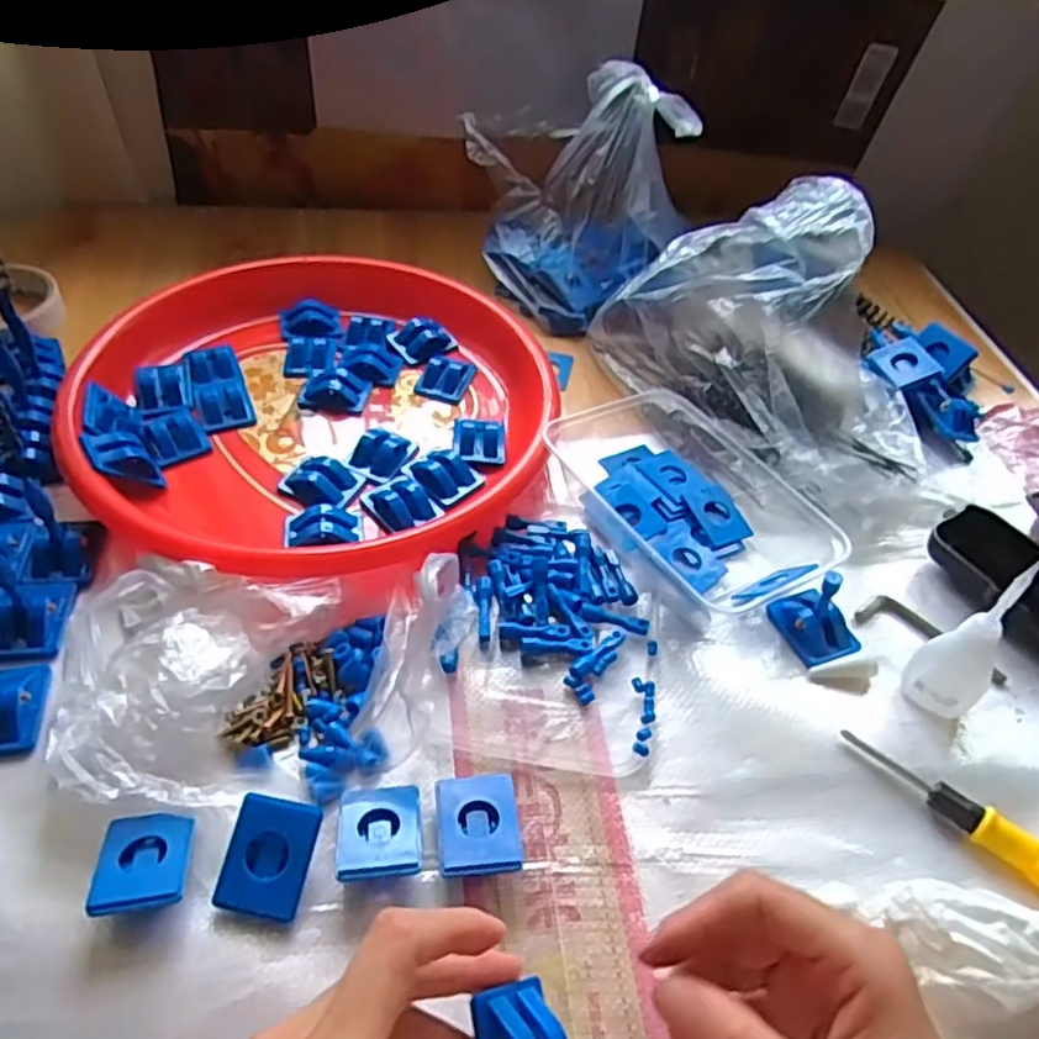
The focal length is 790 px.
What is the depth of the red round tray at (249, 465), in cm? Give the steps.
Edges: (53, 415), (559, 415)
Physical span ≈ 32.9 cm
Span in pixels = 559 - 53 = 506 px
Distance from the camera = focal length × physical span / span in pixels = 790 × 32.9 / 506 = 51.4 cm
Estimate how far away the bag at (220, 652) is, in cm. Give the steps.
Edges: (54, 690), (438, 685)
Physical span ≈ 17.8 cm
Span in pixels = √((438 - 54)² + (690 - 685)²) = 384 px
Distance from the camera = focal length × physical span / span in pixels = 790 × 17.8 / 384 = 36.6 cm
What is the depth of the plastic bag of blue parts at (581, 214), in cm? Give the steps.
Edges: (588, 77), (588, 326)
Physical span ≈ 19.1 cm
Span in pixels = 326 - 77 = 249 px
Distance from the camera = focal length × physical span / span in pixels = 790 × 19.1 / 249 = 60.6 cm
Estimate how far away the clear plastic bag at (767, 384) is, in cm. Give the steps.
Edges: (793, 181), (885, 558)
Physical span ≈ 25.4 cm
Span in pixels = √((885 - 793)² + (558 - 181)²) = 388 px
Distance from the camera = focal length × physical span / span in pixels = 790 × 25.4 / 388 = 51.7 cm
